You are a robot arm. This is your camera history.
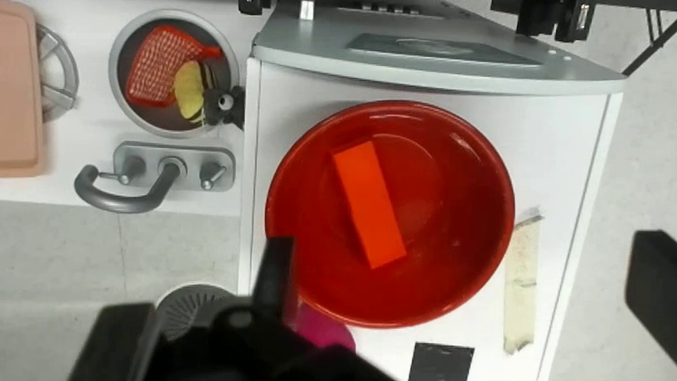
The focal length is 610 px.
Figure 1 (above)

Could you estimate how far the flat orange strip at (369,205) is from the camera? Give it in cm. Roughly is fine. 42
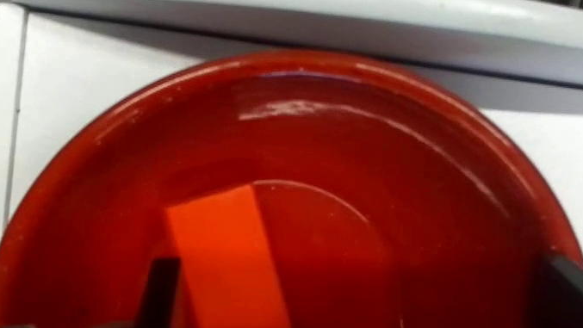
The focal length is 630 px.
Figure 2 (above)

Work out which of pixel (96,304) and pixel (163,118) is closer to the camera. pixel (163,118)
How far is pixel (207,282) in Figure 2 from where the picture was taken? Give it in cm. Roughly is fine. 19
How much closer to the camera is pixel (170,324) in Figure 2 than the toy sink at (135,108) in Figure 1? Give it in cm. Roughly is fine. 67
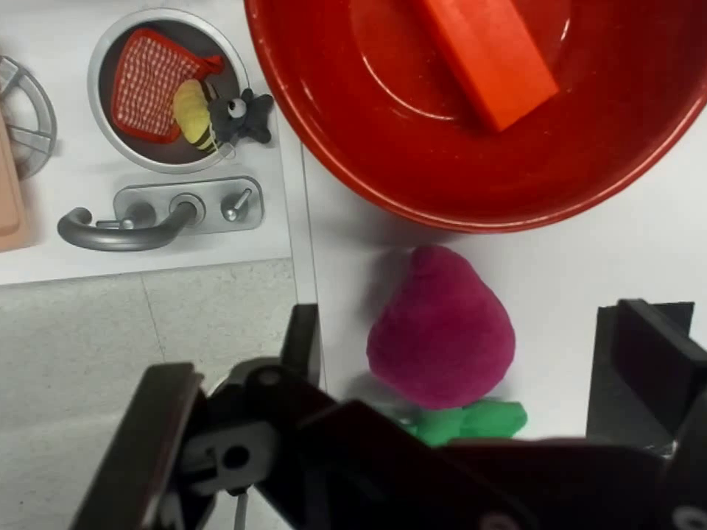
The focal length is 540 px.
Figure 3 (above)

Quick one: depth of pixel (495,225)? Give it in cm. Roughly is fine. 18
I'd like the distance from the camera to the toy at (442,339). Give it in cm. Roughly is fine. 21
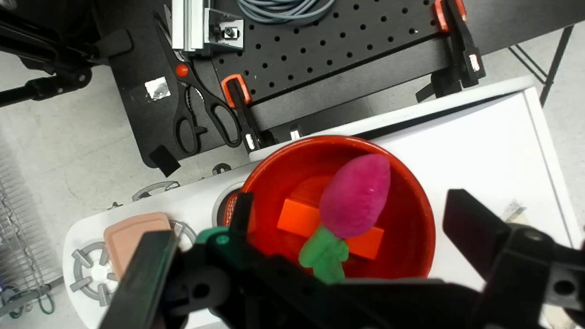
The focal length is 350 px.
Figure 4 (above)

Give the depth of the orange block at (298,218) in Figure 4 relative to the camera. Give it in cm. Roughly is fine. 31
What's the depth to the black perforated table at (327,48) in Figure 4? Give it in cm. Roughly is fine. 43
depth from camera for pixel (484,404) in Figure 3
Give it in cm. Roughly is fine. 25
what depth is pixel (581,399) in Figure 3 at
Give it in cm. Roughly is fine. 27
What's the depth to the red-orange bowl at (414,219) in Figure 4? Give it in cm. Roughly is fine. 27
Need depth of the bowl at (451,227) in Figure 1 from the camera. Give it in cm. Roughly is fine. 43
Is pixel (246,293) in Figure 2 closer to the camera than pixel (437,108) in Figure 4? Yes.
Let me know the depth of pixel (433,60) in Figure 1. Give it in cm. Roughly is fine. 39
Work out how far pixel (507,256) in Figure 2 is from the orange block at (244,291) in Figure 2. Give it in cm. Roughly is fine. 8
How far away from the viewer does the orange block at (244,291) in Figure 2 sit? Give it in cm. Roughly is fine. 19
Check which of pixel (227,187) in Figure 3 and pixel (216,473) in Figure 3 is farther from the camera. pixel (227,187) in Figure 3
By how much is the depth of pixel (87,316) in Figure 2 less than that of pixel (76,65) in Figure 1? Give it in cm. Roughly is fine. 58
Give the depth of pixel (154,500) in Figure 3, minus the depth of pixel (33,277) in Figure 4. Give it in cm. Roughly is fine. -118
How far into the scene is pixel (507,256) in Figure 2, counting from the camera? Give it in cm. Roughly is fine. 18
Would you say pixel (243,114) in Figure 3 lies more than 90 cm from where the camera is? No.
